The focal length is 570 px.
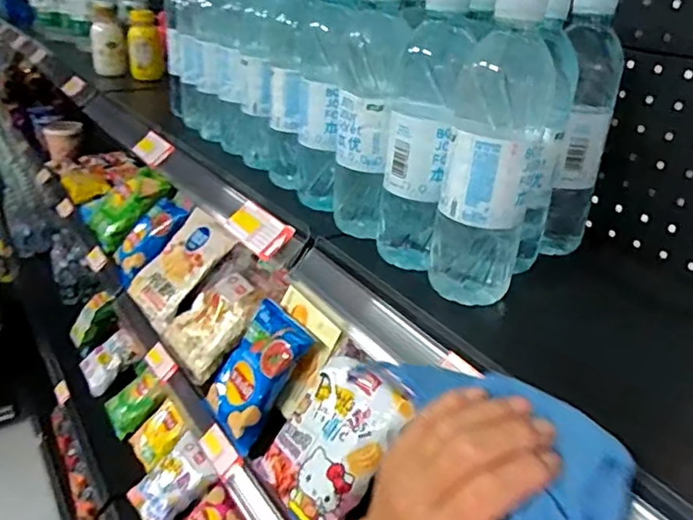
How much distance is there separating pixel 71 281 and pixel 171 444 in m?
0.874

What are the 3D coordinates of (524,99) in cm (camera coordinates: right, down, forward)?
(11.5, -10.4, 37.1)

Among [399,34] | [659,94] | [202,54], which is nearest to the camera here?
[399,34]

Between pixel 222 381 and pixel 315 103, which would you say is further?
pixel 222 381

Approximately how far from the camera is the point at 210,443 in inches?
32.89

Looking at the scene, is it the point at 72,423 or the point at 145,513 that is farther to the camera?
the point at 72,423

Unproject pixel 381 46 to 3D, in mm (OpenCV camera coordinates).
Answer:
(27, -167, 447)

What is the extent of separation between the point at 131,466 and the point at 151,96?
998 millimetres

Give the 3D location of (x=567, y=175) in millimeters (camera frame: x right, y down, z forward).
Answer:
(185, -71, 482)

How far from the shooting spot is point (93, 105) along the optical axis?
3.252ft

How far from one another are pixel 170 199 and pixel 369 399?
0.753m

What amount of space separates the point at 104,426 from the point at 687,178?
5.421ft

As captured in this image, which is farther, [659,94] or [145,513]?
[145,513]

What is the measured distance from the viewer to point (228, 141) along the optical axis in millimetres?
719

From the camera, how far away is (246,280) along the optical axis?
100.2cm

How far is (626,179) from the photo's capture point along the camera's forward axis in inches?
20.30

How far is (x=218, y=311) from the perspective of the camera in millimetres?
944

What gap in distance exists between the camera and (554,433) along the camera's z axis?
312mm

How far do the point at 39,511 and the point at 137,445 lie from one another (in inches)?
25.01

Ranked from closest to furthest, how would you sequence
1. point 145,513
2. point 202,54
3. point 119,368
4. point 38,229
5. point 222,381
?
point 202,54 < point 222,381 < point 145,513 < point 119,368 < point 38,229

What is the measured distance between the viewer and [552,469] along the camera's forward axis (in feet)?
0.969

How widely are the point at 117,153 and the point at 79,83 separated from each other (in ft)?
2.233

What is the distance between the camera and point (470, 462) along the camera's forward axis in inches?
11.74
